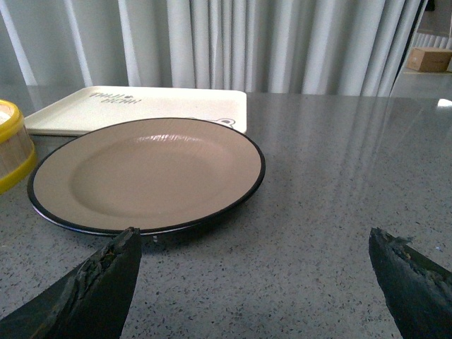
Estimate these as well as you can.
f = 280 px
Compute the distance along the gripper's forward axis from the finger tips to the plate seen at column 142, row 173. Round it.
20 centimetres
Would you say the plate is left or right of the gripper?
left
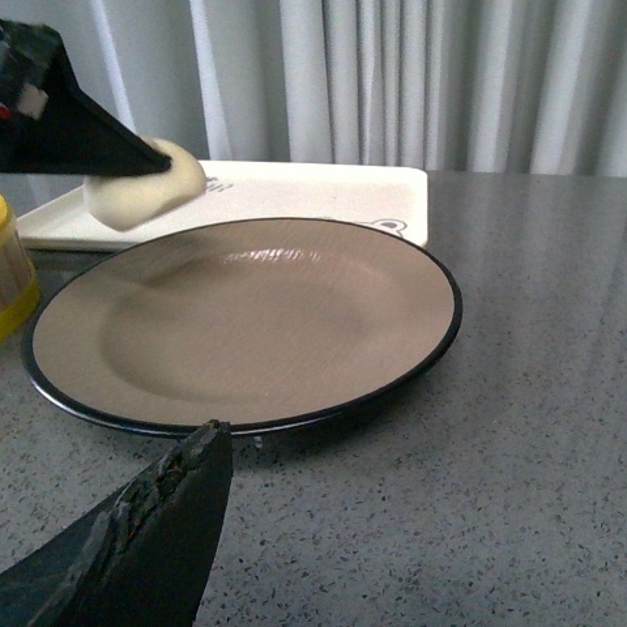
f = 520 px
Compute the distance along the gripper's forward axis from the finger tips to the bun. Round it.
21 centimetres
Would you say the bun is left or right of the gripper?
left
